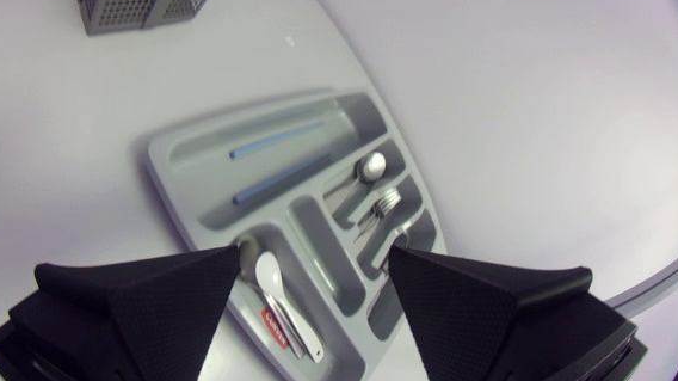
Depth comparison of point (489, 117) and point (130, 1): the farther is point (489, 117).
The camera depth at point (290, 137) is 12.6 inches.
As for point (216, 163) and point (349, 196), the farther away is point (349, 196).
Point (141, 23) lies at roughly 7.3 inches from the camera.
